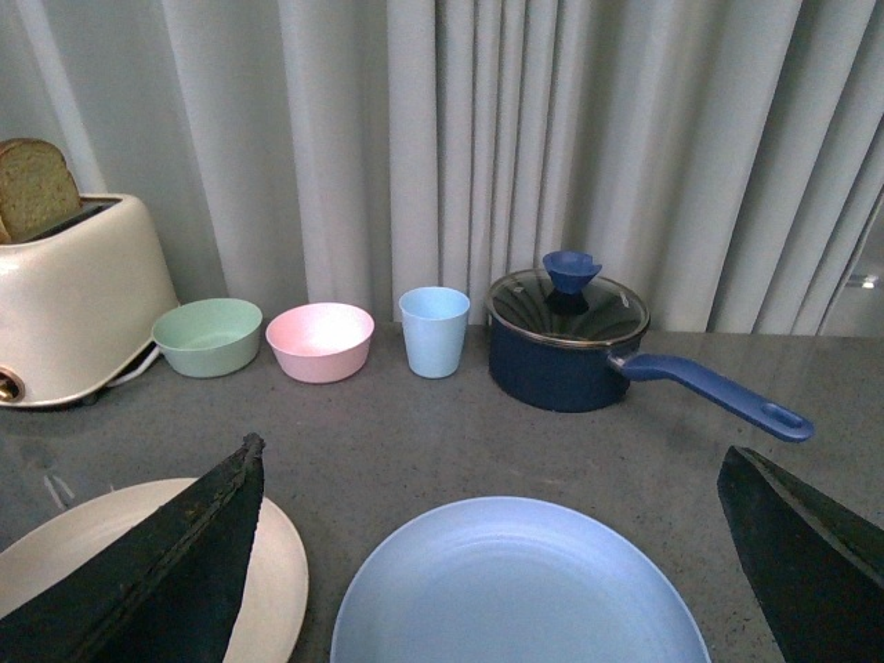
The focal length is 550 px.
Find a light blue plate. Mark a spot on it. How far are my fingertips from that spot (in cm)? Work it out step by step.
Where the fingertips would meet: at (485, 461), depth ≈ 10.0 cm
Light blue plate: at (518, 587), depth ≈ 38.1 cm
Forward = object depth - fingertip depth = 38.1 - 10.0 = 28.1 cm
Right of the fingertips ≈ 4.5 cm
Down from the fingertips ≈ 15.1 cm
Distance = √(forward² + right² + down²) = √(28.1² + 4.5² + 15.1²) = 32.2 cm
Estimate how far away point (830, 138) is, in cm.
59.2
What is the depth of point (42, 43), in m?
0.554
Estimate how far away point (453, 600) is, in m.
0.371
